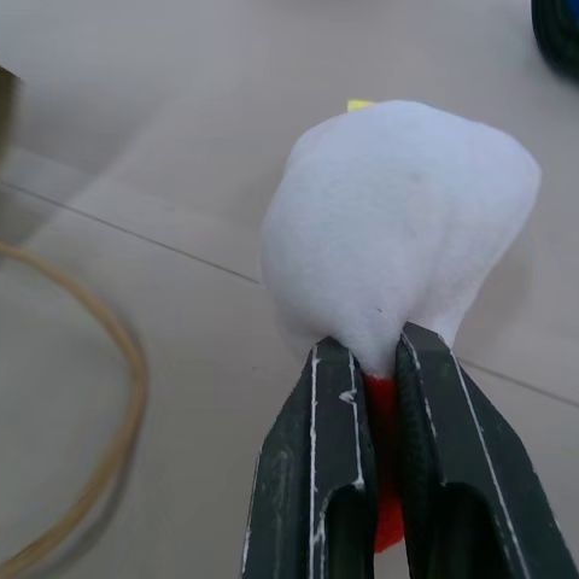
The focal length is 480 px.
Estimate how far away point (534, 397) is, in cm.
15.4
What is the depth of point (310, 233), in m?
0.095
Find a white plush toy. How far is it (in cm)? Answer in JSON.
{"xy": [403, 199], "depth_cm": 9.9}
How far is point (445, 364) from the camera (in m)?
0.073
